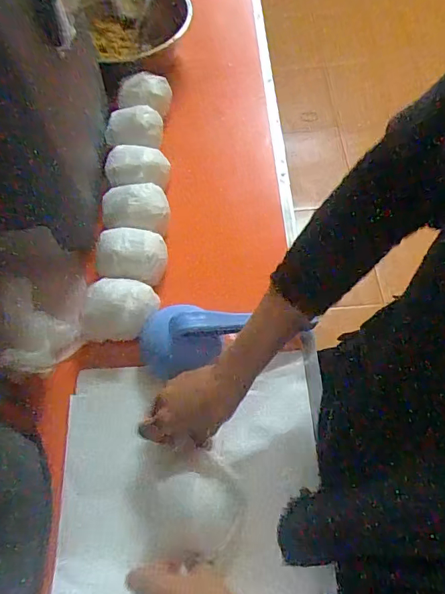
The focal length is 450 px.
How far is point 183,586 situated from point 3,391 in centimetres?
27.2

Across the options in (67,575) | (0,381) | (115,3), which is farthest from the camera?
(115,3)

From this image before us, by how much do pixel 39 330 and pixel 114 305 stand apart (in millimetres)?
94

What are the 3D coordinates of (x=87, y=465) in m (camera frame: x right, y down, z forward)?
(-0.145, 0.181, 0.480)

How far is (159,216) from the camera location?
60.5cm

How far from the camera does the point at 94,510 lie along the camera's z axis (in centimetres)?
45.8

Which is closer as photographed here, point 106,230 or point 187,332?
point 187,332

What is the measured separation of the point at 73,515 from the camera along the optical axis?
1.509 ft

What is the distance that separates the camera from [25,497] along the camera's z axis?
464 millimetres

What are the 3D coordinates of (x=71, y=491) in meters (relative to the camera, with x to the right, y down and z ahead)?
(-0.159, 0.205, 0.471)

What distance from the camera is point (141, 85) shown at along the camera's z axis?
672mm

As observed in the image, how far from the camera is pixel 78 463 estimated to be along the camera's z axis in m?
0.48

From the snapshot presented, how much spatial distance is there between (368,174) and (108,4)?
691 mm

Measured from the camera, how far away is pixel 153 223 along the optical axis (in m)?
0.60

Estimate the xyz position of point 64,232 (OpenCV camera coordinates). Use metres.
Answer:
(-0.203, -0.083, 0.572)

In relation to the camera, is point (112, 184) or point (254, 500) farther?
point (112, 184)

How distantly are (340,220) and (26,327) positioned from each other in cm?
37.1

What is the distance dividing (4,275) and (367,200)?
1.341 ft

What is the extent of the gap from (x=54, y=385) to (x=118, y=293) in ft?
0.42

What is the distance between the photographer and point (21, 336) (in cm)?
51.1

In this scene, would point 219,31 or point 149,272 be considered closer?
point 149,272

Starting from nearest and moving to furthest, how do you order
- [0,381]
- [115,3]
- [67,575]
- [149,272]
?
[67,575], [0,381], [149,272], [115,3]

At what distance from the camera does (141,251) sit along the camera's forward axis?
0.57m
